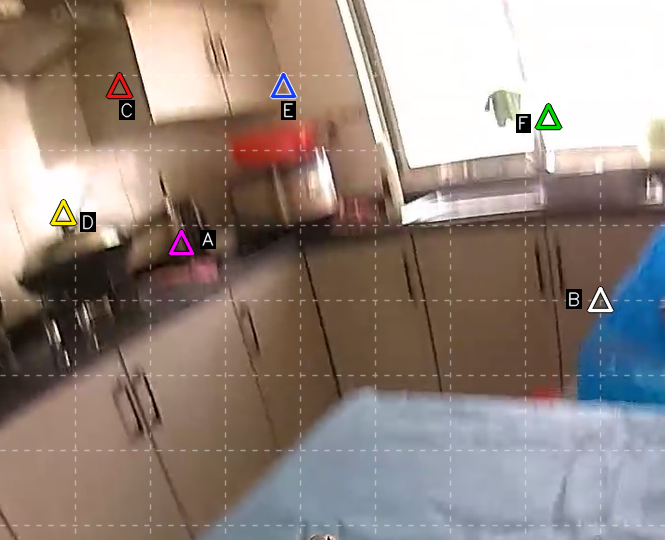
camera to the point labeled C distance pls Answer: Looks like 165 cm.
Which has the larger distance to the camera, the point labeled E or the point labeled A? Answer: The point labeled E lies farther out.
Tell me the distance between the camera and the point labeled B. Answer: Estimated at 137 cm.
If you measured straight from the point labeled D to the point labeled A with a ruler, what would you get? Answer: That's roughly 44 cm.
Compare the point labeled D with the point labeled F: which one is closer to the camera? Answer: The point labeled D is nearer the lens.
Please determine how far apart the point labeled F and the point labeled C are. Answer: Just about 143 cm.
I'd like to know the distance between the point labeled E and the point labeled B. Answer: Roughly 148 cm.
